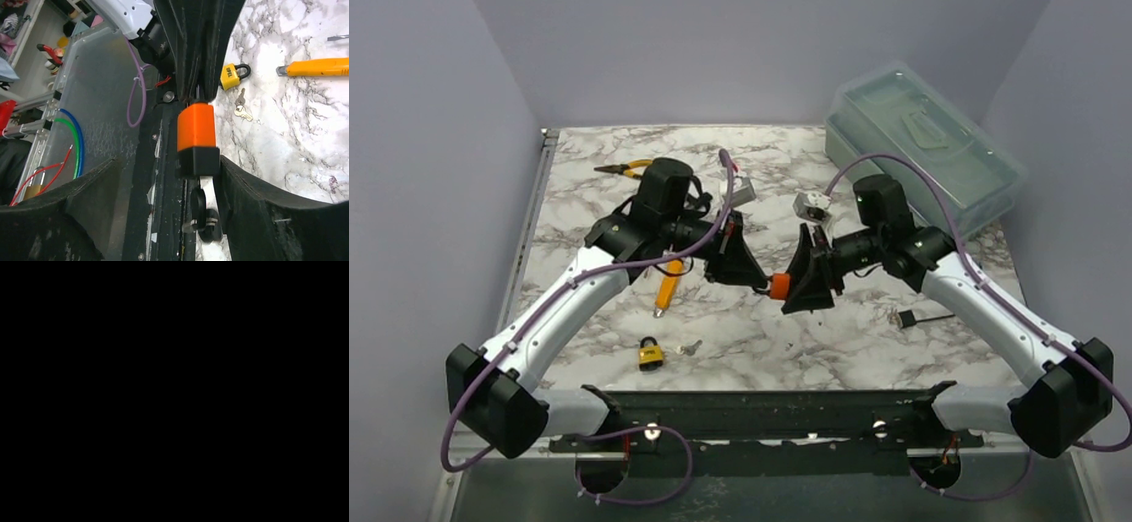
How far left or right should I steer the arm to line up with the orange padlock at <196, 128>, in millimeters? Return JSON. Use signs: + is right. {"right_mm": 17}
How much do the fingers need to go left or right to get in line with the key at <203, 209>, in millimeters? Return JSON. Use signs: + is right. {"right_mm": 20}
